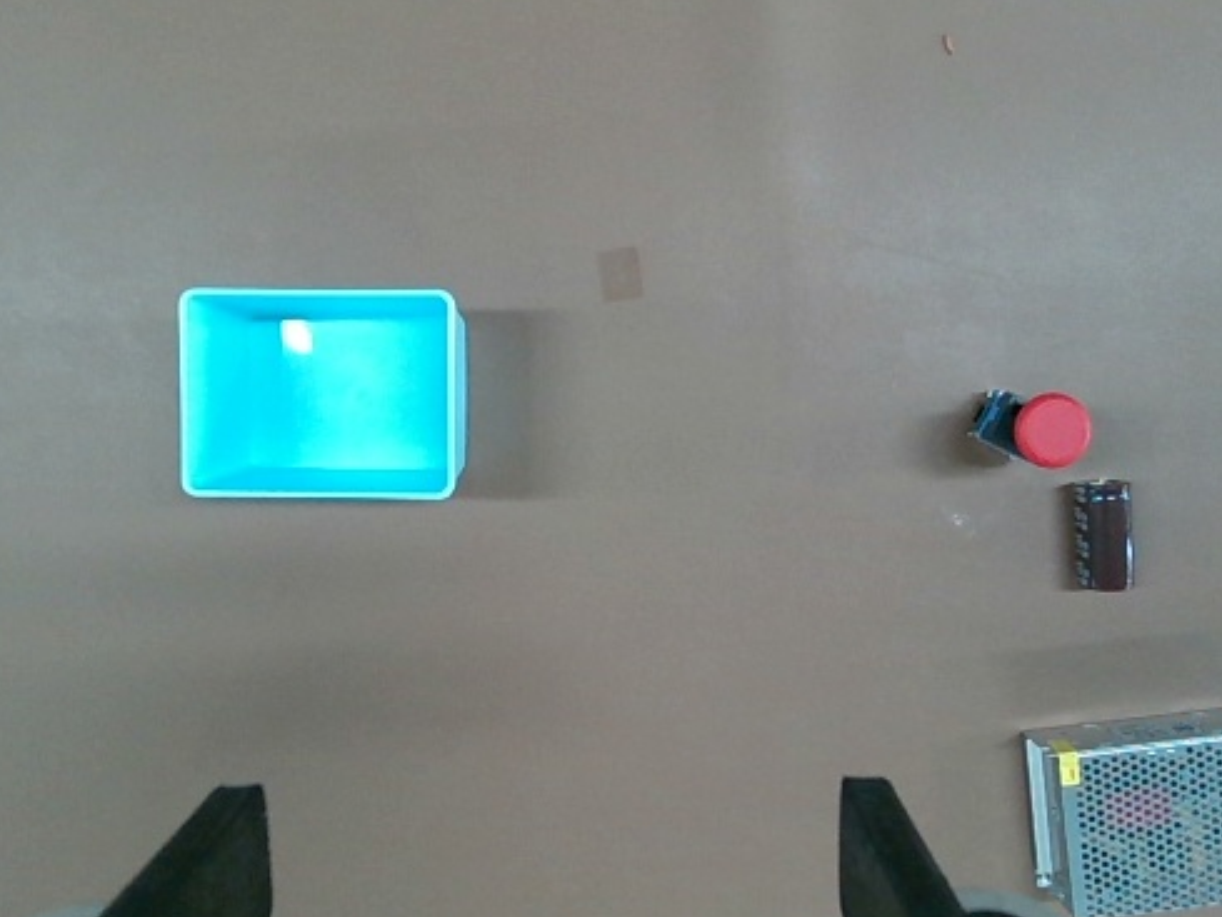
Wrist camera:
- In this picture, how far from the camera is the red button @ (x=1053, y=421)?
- Approximately 19.1 inches
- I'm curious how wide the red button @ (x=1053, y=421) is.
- Approximately 1.5 inches
